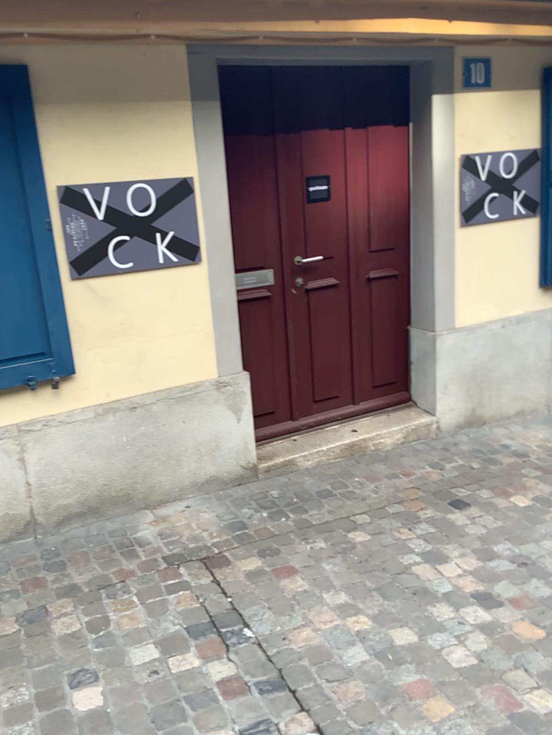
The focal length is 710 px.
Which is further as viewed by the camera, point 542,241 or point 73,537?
point 542,241

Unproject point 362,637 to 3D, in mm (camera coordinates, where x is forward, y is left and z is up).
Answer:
(2383, -291, -906)

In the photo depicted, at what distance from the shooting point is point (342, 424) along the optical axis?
408 cm

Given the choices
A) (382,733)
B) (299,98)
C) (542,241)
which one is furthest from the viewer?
(542,241)

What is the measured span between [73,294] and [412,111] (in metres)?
2.08

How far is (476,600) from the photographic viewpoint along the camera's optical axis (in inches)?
102

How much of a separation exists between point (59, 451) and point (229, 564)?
2.96ft

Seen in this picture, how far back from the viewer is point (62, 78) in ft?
9.19

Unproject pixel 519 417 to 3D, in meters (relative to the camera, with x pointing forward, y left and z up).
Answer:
(4.47, -1.54, -0.32)

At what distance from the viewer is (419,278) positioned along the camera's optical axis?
3978 mm

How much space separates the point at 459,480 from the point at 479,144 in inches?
73.9

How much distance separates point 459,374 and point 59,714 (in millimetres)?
2912

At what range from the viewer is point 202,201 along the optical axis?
321 cm

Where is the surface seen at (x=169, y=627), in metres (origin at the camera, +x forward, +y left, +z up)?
(2.46, 0.37, -0.90)

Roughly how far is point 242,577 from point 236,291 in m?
1.49

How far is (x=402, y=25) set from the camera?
308 cm

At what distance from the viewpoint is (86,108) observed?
9.40 ft

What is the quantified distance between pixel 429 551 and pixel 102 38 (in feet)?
7.87

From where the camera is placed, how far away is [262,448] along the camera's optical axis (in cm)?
384

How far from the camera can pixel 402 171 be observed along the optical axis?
3.92 metres

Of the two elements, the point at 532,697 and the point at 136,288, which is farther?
the point at 136,288

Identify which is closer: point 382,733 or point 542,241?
point 382,733

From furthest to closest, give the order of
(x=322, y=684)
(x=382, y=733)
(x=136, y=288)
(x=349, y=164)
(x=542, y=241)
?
(x=542, y=241)
(x=349, y=164)
(x=136, y=288)
(x=322, y=684)
(x=382, y=733)
